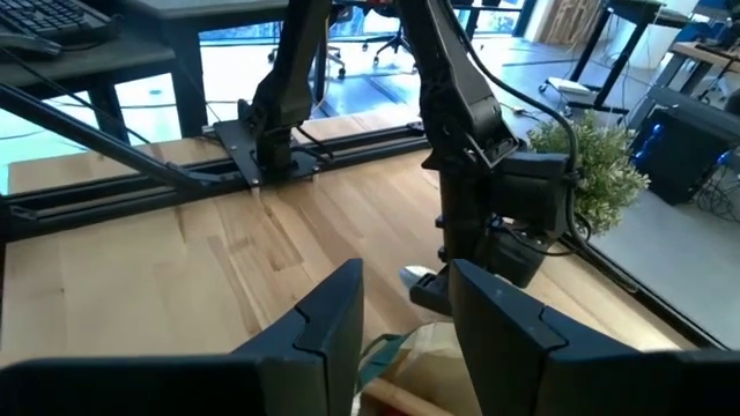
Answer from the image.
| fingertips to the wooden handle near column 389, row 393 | 252 mm |
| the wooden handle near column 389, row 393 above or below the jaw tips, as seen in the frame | below |
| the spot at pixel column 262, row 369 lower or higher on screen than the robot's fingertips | lower |
